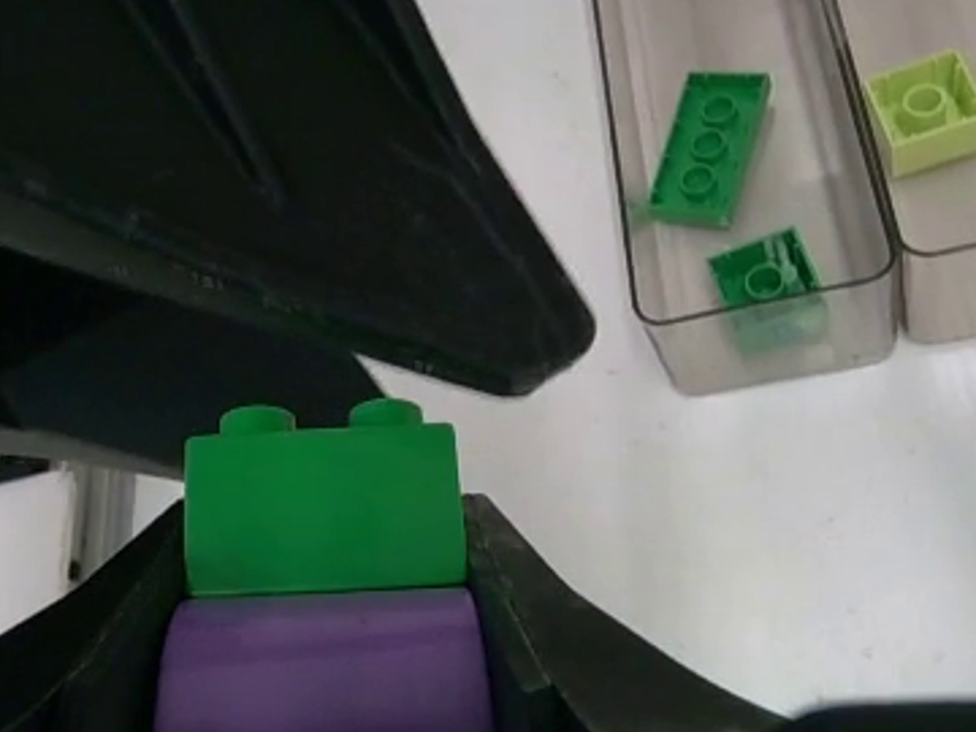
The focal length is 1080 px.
Prompt: width of the green brick at pixel <296, 511> more than 4 cm?
Response: Nope

Prompt: To reach the green brick at pixel <296, 511> in this image, which way should the purple lego at pixel <356, 687> go vertically?
Response: up

Prompt: State which way the green brick at pixel <296, 511> must move sideways for it to be horizontally centred in the photo.
Response: right

